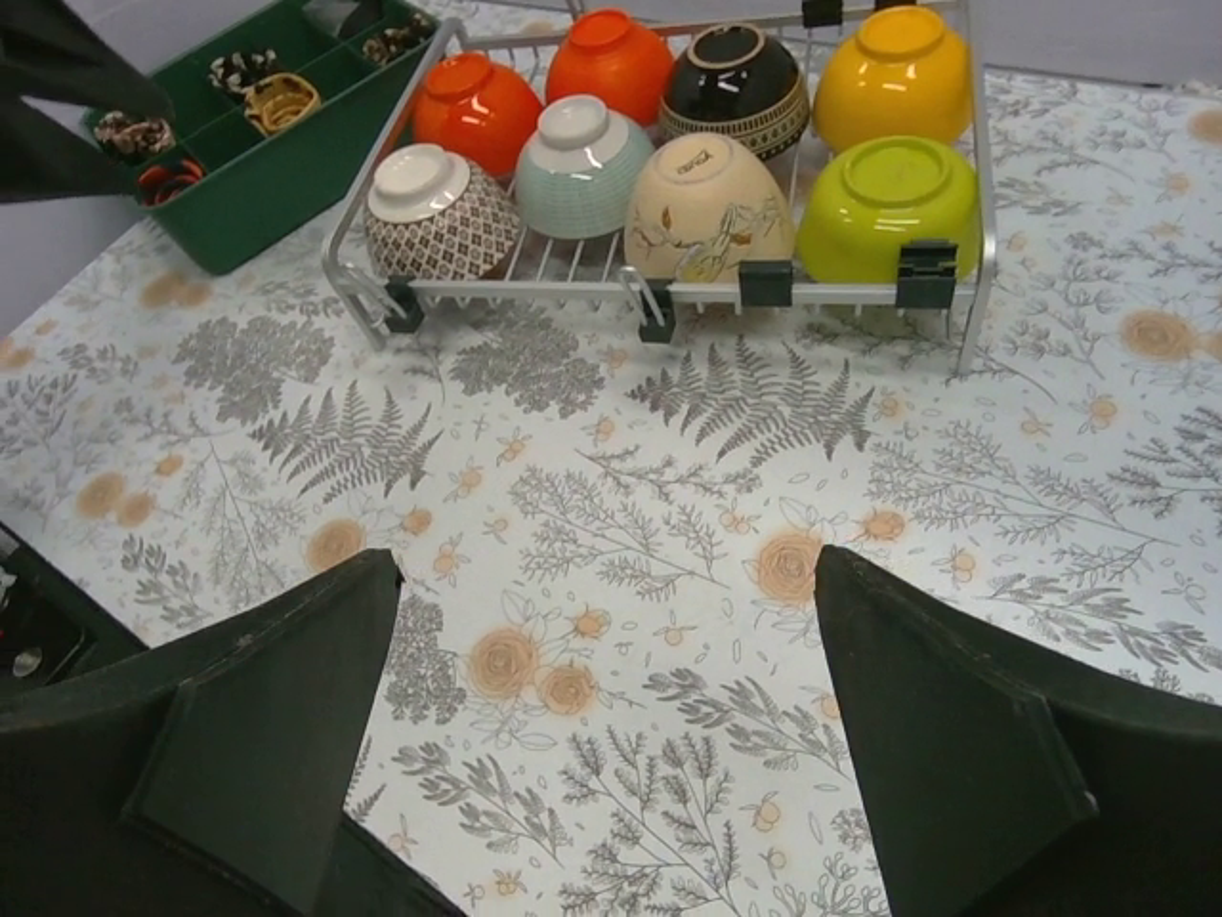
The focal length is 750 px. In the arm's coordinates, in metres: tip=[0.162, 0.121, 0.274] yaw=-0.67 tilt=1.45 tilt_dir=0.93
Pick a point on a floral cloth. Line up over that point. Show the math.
Floral cloth: at (608, 736)
Spot straight below the gripper: (721, 795)
Error right in the image ≈ -0.057 m
Error up in the image ≈ 0.030 m
Image right, in the arm's axes = (cos(yaw), sin(yaw)) = (cos(-0.67), sin(-0.67)) = (0.784, -0.621)
Image up, in the arm's axes = (-sin(yaw), cos(yaw)) = (0.621, 0.784)
Move = error right × image right + error up × image up = -0.057 × (0.784, -0.621) + 0.030 × (0.621, 0.784) = (-0.026, 0.059) m
New position = tip + move = (0.162, 0.121) + (-0.026, 0.059) = (0.136, 0.180) m
Length of the move = √((-0.026)² + 0.059²) = 0.064 m
Lined up before the move (within 0.02 m)? 0.064 ≥ 0.02, so no
